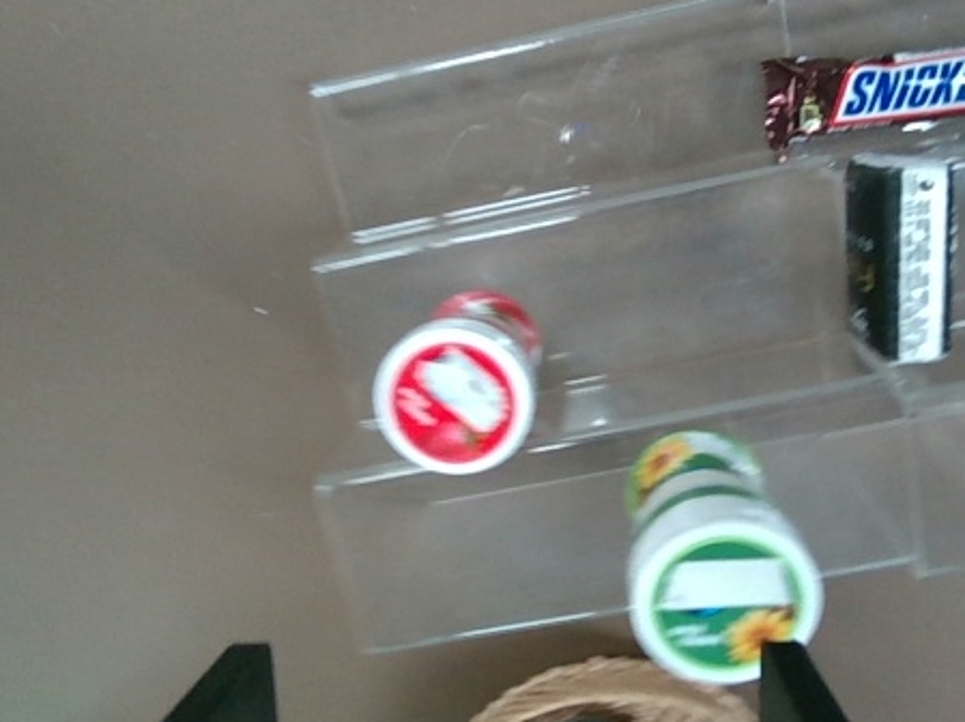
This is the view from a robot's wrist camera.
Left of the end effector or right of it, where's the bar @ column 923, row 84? right
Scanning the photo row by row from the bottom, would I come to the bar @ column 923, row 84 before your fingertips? no
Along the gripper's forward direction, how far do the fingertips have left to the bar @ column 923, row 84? approximately 24.2 cm
